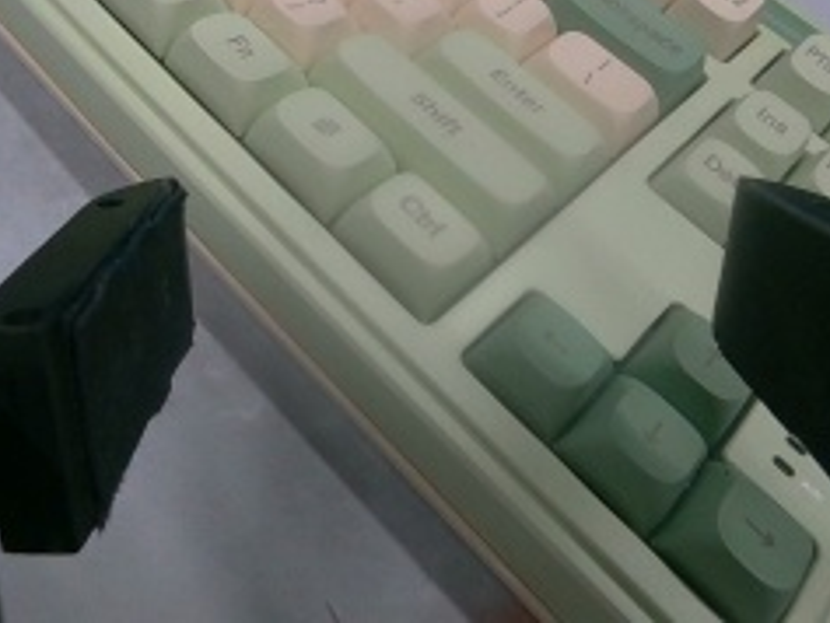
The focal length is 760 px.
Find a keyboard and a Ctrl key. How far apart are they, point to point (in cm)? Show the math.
Keyboard: pixel (355, 15), depth ≈ 15.6 cm
Ctrl key: pixel (418, 246), depth ≈ 12.3 cm
Offset across the image ≈ 4.7 cm
Depth offset = 15.6 - 12.3 = 3.3 cm
Straight-line distance = √(offset across the image² + depth offset²) = √(4.7² + 3.3²) = 5.7 cm
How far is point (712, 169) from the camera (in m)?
0.148
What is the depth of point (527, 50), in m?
0.160
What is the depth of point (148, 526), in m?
0.114
